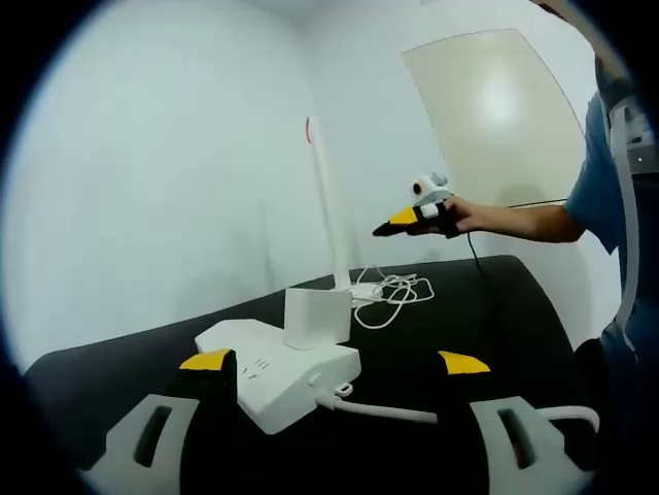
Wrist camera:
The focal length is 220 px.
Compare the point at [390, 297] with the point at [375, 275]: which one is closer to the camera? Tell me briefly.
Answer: Looks like the point at [390, 297].
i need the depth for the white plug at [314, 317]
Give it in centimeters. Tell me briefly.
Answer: It's 17.8 centimeters away.
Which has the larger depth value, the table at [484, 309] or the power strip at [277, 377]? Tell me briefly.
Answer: The table is the farther one.
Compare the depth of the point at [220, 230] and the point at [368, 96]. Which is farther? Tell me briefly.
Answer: The point at [368, 96] lies farther out.
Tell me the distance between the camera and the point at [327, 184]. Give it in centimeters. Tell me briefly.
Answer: It's 46.6 centimeters away.
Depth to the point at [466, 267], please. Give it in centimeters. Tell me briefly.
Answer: About 50.7 centimeters.
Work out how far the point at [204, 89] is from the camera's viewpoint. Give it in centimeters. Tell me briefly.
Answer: The point at [204, 89] sits about 49.6 centimeters away.
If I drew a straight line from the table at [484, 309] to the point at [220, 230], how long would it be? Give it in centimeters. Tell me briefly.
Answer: approx 64.0 centimeters
